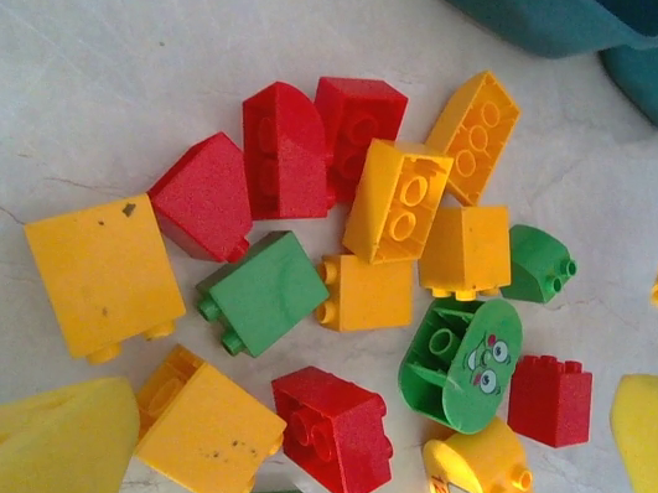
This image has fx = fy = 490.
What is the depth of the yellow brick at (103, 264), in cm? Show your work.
Physical size ≈ 3.8 cm
Edges: (85, 209), (127, 337)
Size in pixels = √((127 - 85)² + (337 - 209)²) = 135 px
Depth = focal length × physical size / size in pixels = 490 × 3.8 / 135 = 13.8 cm
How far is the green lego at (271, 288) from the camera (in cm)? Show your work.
Physical size ≈ 3.9 cm
Edges: (223, 322), (310, 261)
Size in pixels = √((310 - 223)² + (322 - 261)²) = 106 px
Depth = focal length × physical size / size in pixels = 490 × 3.9 / 106 = 18.0 cm
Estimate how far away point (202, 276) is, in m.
0.181
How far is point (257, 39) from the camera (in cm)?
19.6
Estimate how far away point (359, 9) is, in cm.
22.5
